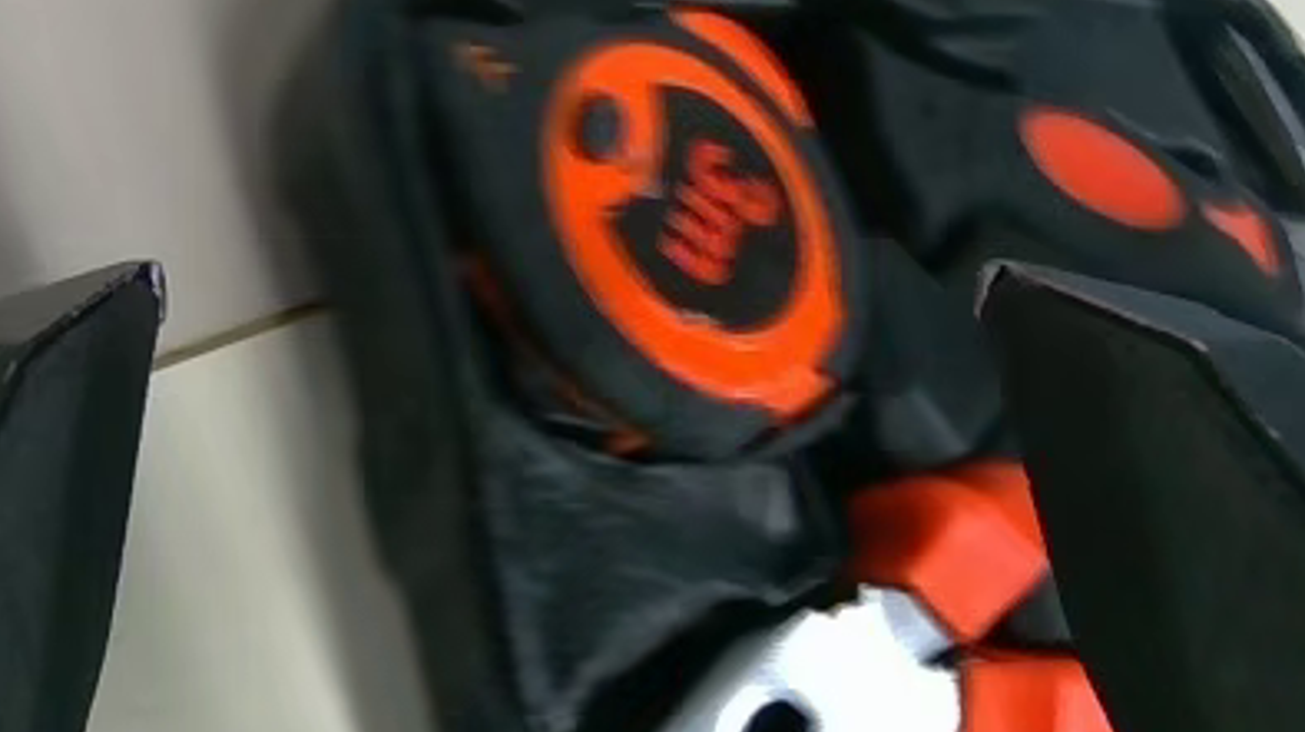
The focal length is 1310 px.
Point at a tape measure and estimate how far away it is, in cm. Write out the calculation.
Pixel: (650, 207)
Edge pixels: (597, 23), (722, 459)
Size in the image = √((722 - 597)² + (459 - 23)²) = 454 px
Actual size ≈ 5.4 cm
Depth = focal length · actual size / size in the image = 1310 · 5.4 / 454 = 15.6 cm
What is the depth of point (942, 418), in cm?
16.8
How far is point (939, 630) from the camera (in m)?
0.15
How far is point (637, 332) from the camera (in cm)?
14.1
